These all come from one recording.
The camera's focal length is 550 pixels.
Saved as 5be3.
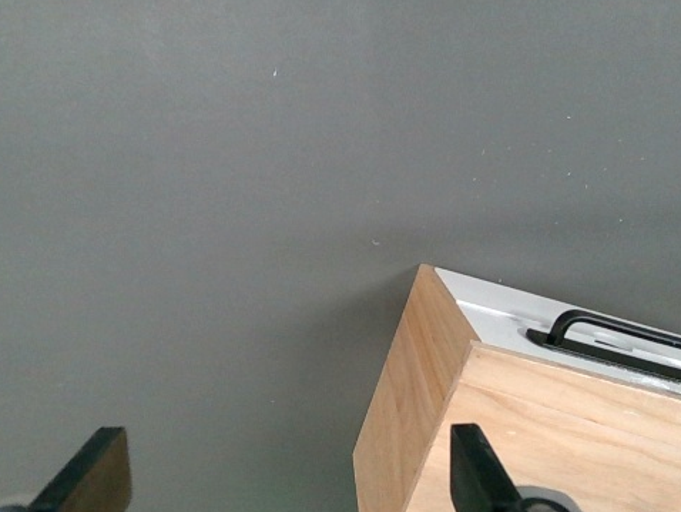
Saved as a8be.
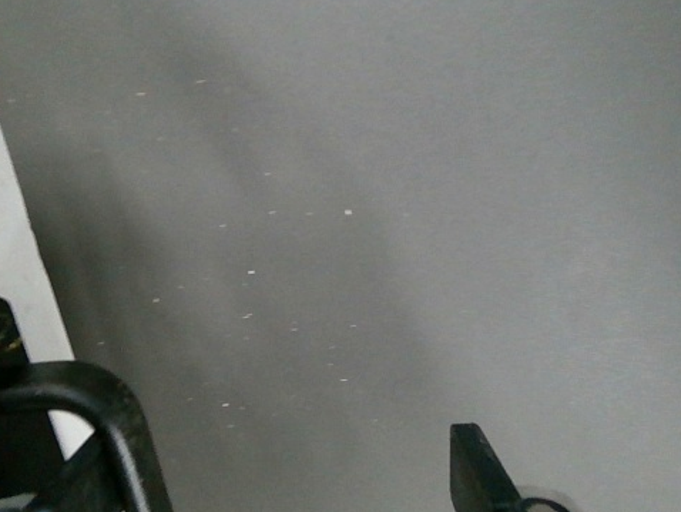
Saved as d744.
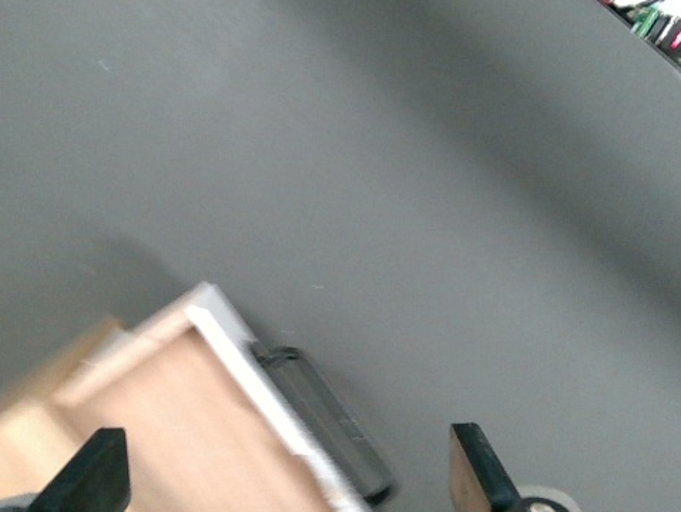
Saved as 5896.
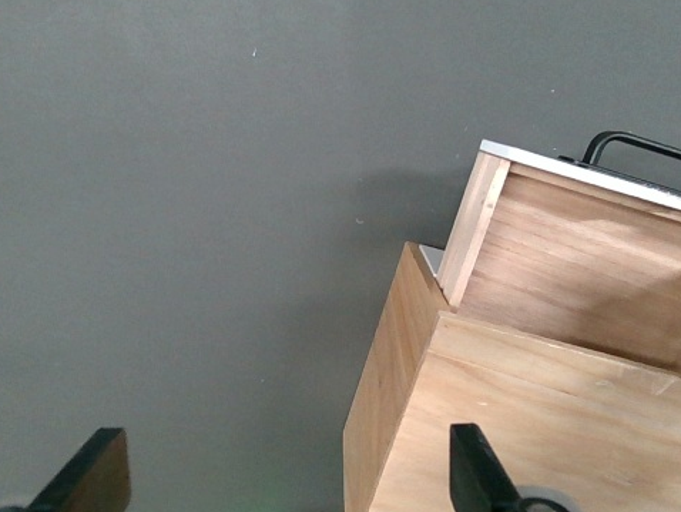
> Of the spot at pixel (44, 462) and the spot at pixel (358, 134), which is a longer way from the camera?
the spot at pixel (44, 462)
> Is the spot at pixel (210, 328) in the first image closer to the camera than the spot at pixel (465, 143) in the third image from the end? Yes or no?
no
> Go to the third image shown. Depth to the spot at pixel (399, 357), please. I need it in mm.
620 mm
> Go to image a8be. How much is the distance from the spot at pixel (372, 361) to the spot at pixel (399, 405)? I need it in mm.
32 mm
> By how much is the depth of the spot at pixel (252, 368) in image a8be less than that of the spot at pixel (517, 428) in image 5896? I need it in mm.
125 mm
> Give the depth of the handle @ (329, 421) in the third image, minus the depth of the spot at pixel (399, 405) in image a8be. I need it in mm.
158 mm
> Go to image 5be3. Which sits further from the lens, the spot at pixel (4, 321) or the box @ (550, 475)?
the spot at pixel (4, 321)
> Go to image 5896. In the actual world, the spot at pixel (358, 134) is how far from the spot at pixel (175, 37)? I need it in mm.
208 mm
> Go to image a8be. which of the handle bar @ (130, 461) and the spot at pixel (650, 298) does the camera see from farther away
the spot at pixel (650, 298)
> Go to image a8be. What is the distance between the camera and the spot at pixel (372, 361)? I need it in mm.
304 mm
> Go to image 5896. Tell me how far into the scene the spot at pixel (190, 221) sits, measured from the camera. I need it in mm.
601 mm
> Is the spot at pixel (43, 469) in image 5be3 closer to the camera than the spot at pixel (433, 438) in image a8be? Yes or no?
no
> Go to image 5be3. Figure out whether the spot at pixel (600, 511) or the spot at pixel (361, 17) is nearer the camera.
the spot at pixel (600, 511)
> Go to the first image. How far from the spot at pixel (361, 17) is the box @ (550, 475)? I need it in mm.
443 mm
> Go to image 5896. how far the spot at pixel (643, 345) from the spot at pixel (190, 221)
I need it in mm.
468 mm
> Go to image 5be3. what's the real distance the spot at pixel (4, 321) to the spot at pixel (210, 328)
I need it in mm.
230 mm
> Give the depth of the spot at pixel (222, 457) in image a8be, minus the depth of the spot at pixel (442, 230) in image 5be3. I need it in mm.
-280 mm
